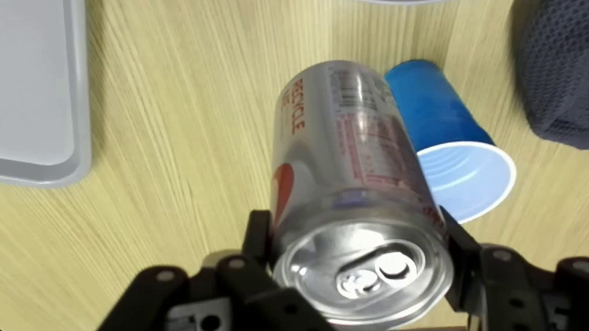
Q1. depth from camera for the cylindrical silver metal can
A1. About 5.3 inches

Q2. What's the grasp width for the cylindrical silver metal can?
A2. About 2.0 inches

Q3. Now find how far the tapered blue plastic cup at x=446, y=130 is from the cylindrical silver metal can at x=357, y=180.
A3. About 7.2 inches

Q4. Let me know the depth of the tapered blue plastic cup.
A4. About 11.4 inches

